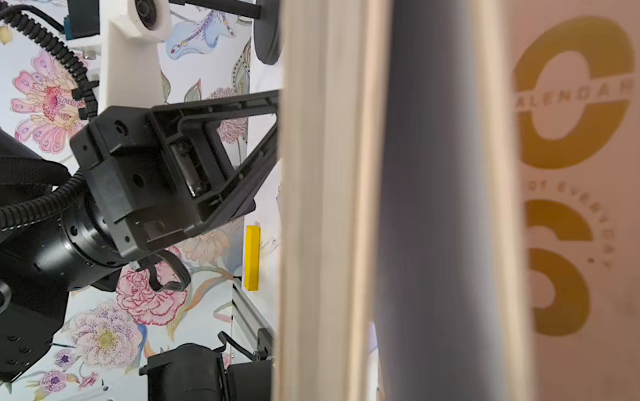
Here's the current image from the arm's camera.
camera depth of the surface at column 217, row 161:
21.5 cm
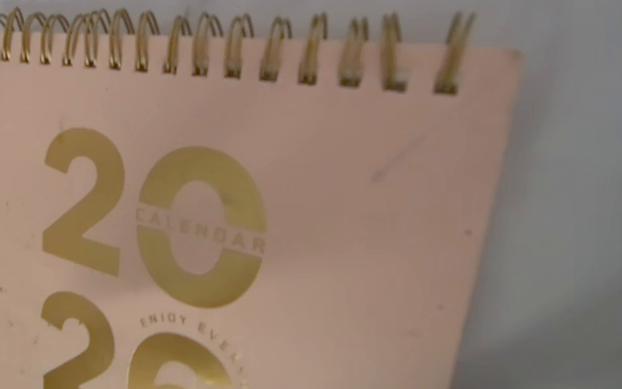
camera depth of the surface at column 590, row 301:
9.8 cm
